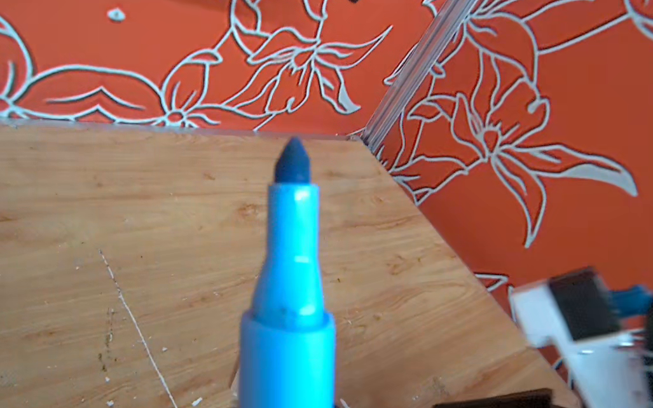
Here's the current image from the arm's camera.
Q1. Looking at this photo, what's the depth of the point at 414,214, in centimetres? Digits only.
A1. 79.6

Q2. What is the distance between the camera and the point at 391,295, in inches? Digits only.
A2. 23.8

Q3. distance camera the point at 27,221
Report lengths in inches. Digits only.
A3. 15.3

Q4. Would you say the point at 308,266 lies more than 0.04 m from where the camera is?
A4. yes

